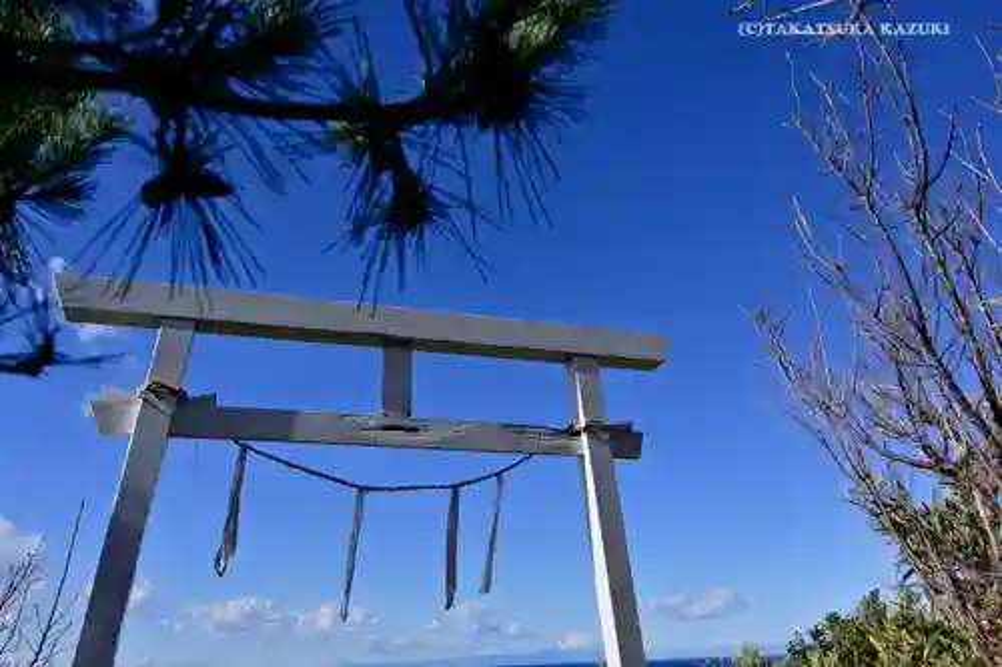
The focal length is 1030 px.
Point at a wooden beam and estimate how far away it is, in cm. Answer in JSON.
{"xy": [351, 321], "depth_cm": 464.3}
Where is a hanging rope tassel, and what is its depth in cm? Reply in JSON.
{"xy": [353, 551], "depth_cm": 482.1}
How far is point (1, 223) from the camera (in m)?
3.385
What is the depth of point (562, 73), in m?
3.140
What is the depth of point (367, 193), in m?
3.213
